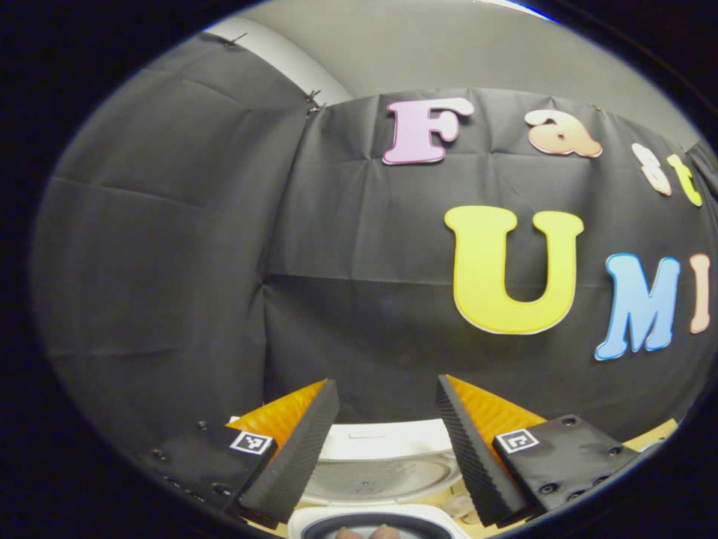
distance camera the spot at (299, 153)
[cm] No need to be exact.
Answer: approx. 80 cm
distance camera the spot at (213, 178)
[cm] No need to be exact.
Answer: approx. 53 cm
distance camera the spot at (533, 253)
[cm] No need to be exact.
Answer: approx. 45 cm
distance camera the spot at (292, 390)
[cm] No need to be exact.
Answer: approx. 62 cm
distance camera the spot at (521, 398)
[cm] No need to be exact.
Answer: approx. 40 cm
